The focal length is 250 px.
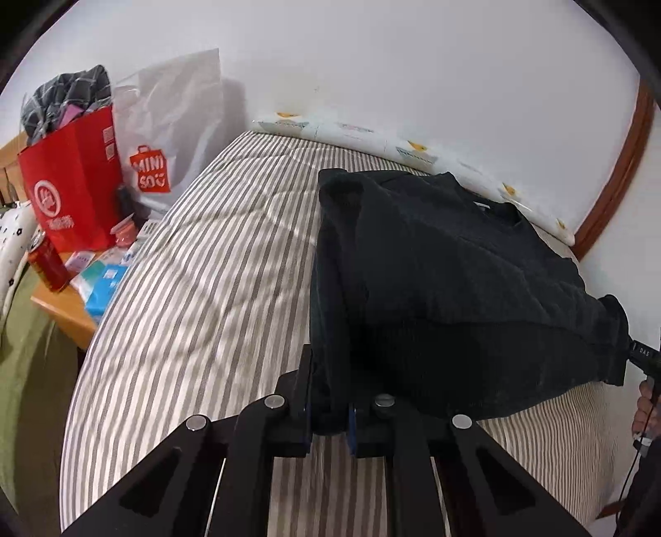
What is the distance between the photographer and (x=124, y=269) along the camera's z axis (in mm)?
286

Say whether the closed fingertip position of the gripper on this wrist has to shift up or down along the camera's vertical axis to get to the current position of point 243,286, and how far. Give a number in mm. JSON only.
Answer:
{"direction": "up", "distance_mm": 35}

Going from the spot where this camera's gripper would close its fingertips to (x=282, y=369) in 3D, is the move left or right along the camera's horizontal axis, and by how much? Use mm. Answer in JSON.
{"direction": "left", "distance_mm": 27}

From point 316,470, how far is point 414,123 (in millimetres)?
527

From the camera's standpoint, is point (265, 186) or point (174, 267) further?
point (265, 186)

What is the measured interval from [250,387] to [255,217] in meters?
0.163

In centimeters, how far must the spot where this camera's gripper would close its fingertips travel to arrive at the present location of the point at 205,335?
8.3

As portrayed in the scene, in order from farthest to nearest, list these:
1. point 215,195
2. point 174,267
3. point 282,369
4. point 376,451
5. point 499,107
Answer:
1. point 499,107
2. point 215,195
3. point 174,267
4. point 282,369
5. point 376,451

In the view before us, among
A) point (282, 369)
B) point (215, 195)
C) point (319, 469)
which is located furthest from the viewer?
point (215, 195)

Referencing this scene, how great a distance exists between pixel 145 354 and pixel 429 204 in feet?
1.020

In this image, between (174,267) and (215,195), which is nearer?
(174,267)

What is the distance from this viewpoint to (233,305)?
0.172 meters

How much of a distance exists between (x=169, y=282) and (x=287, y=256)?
100mm

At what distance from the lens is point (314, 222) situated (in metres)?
0.248

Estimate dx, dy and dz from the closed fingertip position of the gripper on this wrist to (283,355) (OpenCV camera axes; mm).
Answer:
(-28, 9, 27)

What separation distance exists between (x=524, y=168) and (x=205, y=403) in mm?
701

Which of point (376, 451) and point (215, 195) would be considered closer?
point (376, 451)

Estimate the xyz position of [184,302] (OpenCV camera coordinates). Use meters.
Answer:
(-0.102, 0.012, 0.163)

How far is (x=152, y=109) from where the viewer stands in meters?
0.251

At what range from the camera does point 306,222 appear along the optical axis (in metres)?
0.246

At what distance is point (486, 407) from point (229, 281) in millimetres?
207

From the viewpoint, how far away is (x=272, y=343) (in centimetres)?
16.1

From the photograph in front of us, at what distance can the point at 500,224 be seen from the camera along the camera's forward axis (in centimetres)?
33.4

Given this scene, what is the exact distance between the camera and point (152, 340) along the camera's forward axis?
0.139 metres

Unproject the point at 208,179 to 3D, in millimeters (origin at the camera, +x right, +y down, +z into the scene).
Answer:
(-143, -129, 264)

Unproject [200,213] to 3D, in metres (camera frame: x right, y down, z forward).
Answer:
(-0.126, -0.073, 0.224)

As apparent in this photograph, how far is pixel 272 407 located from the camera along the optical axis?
73 mm
